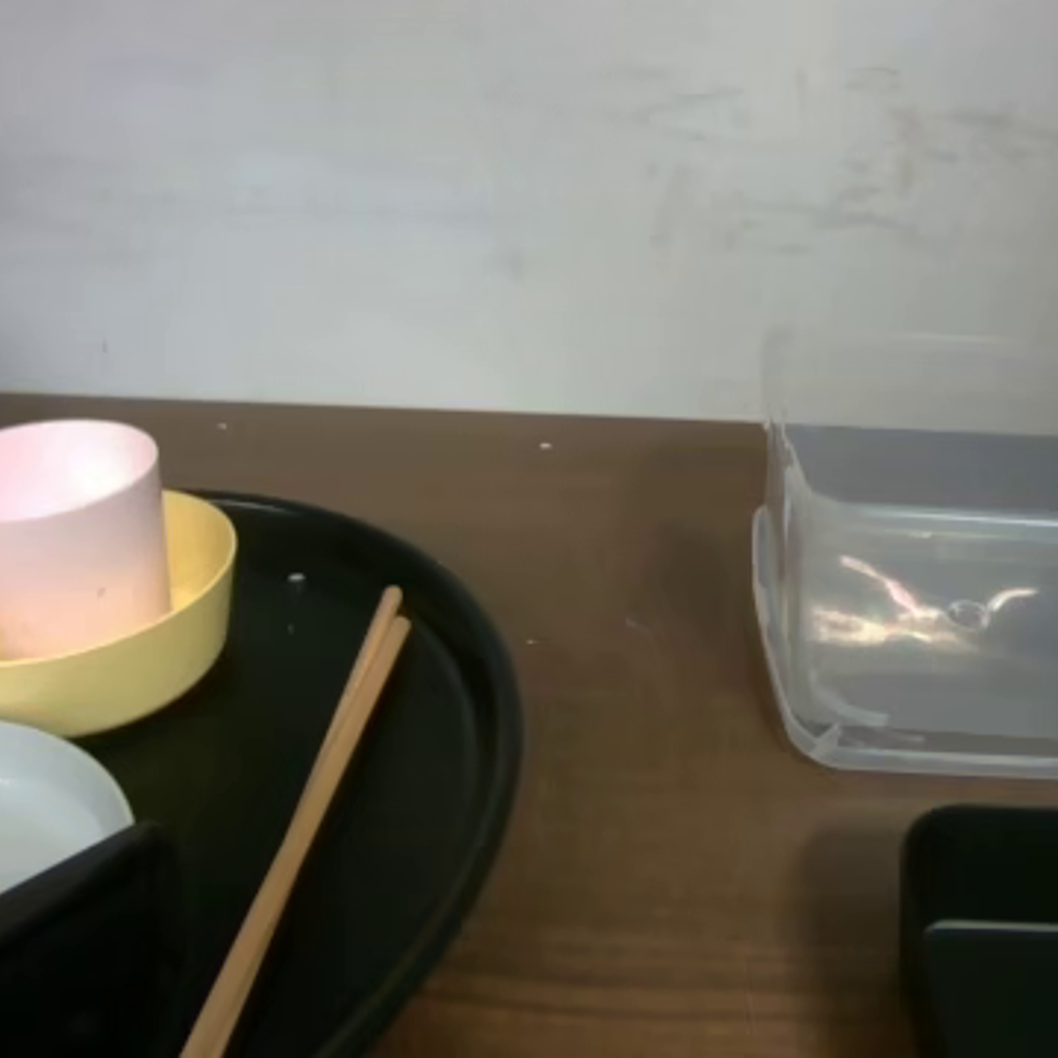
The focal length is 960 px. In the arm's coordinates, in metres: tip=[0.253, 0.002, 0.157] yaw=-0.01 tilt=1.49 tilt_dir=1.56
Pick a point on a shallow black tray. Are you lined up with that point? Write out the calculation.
Shallow black tray: pixel (210, 765)
Going straight down, the gripper lands: below the picture
Gap right in the picture ≈ -0.148 m
Gap up in the picture ≈ 0.184 m
Picture right, in the arm's axes = (cos(yaw), sin(yaw)) = (cos(-0.01), sin(-0.01)) = (1.000, -0.010)
Picture up, in the arm's axes = (-sin(yaw), cos(yaw)) = (0.010, 1.000)
Move = gap right × picture right + gap up × picture up = -0.148 × (1.000, -0.010) + 0.184 × (0.010, 1.000) = (-0.146, 0.185) m
Target = tip + move = (0.253, 0.002) + (-0.146, 0.185) = (0.107, 0.187) m
Length of the move = √((-0.146)² + 0.185²) = 0.236 m
Lined up (within 0.02 m)? 0.236 ≥ 0.02, so no
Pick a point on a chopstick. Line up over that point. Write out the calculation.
Chopstick: pixel (345, 724)
Going straight down, the gripper lands: below the picture
Gap right in the picture ≈ -0.101 m
Gap up in the picture ≈ 0.191 m
Picture right, in the arm's axes = (cos(yaw), sin(yaw)) = (cos(-0.01), sin(-0.01)) = (1.000, -0.010)
Picture up, in the arm's axes = (-sin(yaw), cos(yaw)) = (0.010, 1.000)
Move = gap right × picture right + gap up × picture up = -0.101 × (1.000, -0.010) + 0.191 × (0.010, 1.000) = (-0.099, 0.192) m
Target = tip + move = (0.253, 0.002) + (-0.099, 0.192) = (0.154, 0.194) m
Length of the move = √((-0.099)² + 0.192²) = 0.216 m
Lined up before moving (within 0.02 m)? 0.216 ≥ 0.02, so no
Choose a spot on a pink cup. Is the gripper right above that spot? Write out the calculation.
Pink cup: pixel (72, 592)
Going straight down, the gripper lands: below the picture
Gap right in the picture ≈ -0.194 m
Gap up in the picture ≈ 0.206 m
Picture right, in the arm's axes = (cos(yaw), sin(yaw)) = (cos(-0.01), sin(-0.01)) = (1.000, -0.010)
Picture up, in the arm's axes = (-sin(yaw), cos(yaw)) = (0.010, 1.000)
Move = gap right × picture right + gap up × picture up = -0.194 × (1.000, -0.010) + 0.206 × (0.010, 1.000) = (-0.192, 0.208) m
Target = tip + move = (0.253, 0.002) + (-0.192, 0.208) = (0.061, 0.210) m
Length of the move = √((-0.192)² + 0.208²) = 0.283 m
Lined up (within 0.02 m)? 0.283 ≥ 0.02, so no
